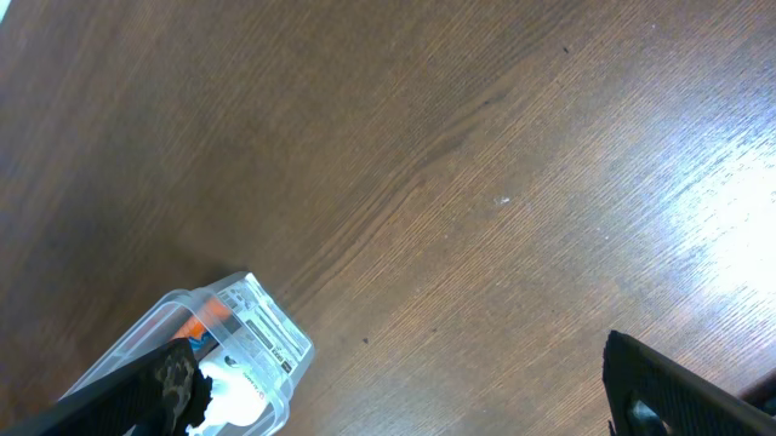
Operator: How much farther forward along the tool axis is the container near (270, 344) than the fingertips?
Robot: 19.1 cm
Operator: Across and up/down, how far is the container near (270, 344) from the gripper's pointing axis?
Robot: 10.0 cm left / 17.1 cm down
